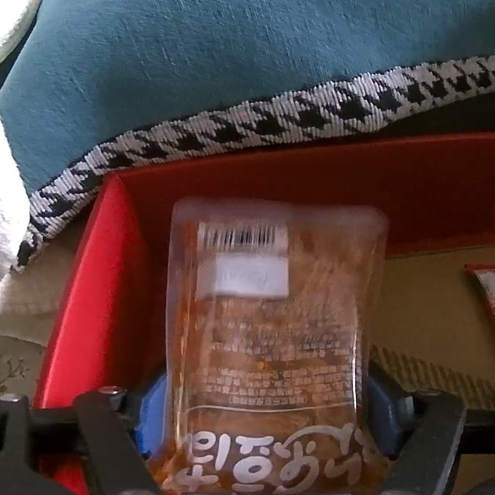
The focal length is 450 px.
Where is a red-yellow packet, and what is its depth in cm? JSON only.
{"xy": [272, 287], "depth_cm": 14.3}
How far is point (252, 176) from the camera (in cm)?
20.0
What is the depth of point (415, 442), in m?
0.078
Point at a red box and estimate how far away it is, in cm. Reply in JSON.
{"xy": [474, 189], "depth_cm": 20.7}
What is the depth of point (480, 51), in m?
0.190
